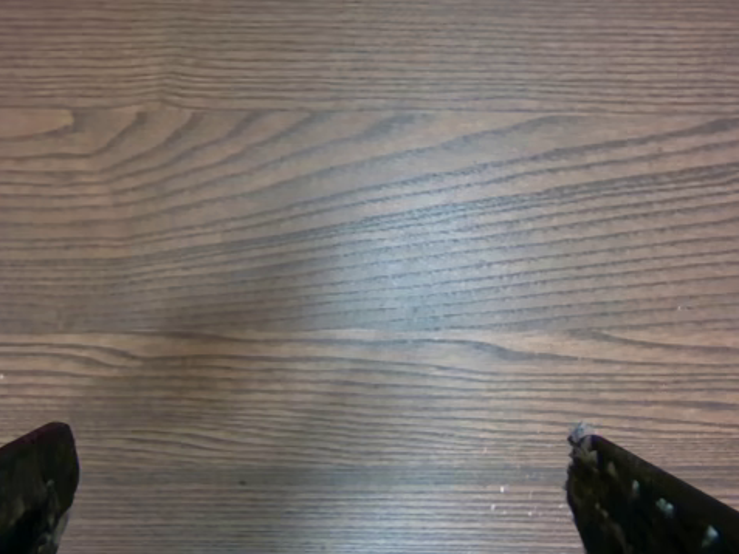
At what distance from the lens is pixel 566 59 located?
295mm

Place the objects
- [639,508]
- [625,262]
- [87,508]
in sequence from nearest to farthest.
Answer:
1. [639,508]
2. [87,508]
3. [625,262]

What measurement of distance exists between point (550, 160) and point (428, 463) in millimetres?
181

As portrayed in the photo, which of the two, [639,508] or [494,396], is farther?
[494,396]

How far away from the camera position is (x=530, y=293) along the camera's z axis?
284 mm

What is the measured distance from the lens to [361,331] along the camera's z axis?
0.901 ft

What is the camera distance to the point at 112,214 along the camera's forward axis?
0.267 m

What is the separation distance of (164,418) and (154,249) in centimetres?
9.2

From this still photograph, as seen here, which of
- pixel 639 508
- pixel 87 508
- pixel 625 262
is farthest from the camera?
pixel 625 262

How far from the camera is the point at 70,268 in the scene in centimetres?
26.3

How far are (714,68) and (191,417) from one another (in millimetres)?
354

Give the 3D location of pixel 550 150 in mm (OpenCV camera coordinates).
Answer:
(101, -71, 291)

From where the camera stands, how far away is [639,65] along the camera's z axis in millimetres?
298

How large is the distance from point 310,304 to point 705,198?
23.0 centimetres

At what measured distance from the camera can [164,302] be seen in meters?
0.266

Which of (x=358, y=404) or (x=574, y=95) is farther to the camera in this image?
(x=574, y=95)

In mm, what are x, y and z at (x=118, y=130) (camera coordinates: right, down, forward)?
(-140, -82, 270)

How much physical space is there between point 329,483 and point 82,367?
0.483 feet

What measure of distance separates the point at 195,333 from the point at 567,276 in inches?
8.13

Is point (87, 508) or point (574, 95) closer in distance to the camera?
point (87, 508)

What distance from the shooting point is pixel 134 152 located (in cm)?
27.0

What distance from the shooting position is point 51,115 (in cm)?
26.8

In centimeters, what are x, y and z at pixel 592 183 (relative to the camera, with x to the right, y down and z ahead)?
(12.4, -5.3, 29.1)
